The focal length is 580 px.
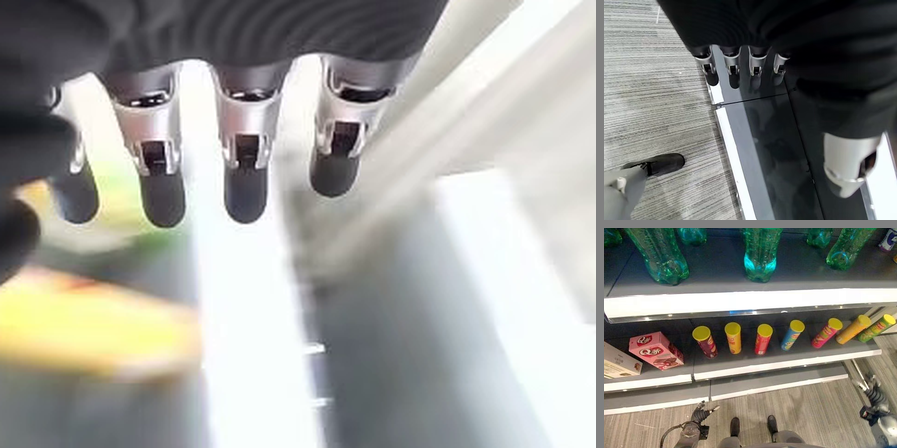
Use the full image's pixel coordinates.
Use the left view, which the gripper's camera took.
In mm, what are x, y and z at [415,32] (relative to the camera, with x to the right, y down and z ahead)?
(18, -30, 98)

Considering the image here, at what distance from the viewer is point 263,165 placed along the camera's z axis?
171 millimetres

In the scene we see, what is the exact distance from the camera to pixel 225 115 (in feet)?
0.50

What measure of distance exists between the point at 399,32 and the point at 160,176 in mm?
104

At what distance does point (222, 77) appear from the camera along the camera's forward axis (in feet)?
0.42

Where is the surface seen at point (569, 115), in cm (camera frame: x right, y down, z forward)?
(45.2, -18.0, 106.7)

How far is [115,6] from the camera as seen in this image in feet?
0.21

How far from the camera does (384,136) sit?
133.1 centimetres

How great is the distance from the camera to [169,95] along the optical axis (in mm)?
154

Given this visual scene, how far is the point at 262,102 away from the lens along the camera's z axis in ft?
0.48

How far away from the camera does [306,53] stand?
102 mm
